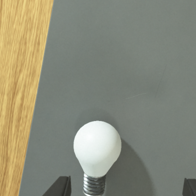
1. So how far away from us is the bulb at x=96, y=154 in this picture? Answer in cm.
I'd say 23.4 centimetres.
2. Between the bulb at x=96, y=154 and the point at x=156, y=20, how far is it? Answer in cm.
15.5 centimetres
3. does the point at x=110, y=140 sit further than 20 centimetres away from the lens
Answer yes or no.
yes
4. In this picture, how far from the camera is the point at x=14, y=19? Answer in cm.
Approximately 117.8 centimetres.
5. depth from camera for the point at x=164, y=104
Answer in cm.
The camera is 26.3 centimetres from the point at x=164, y=104.
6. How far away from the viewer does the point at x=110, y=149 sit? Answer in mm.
It's 237 millimetres away.
